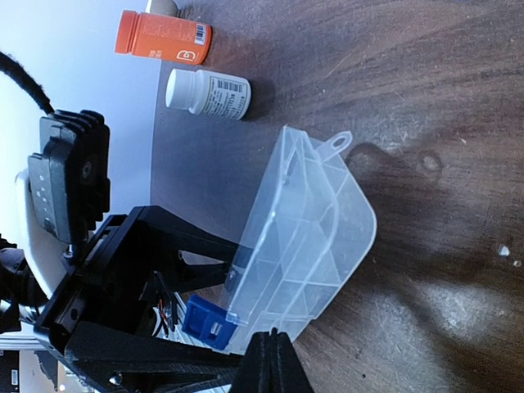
Which direction of camera yaw, left or right, would take the lid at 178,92 farther from the middle of the image?
right
Seen from the wrist camera, should the robot steer its gripper left or right to retreat from the orange bottle at 153,36?
right
From the camera's view, which side of the lid, left or right, is farther from the gripper?
left
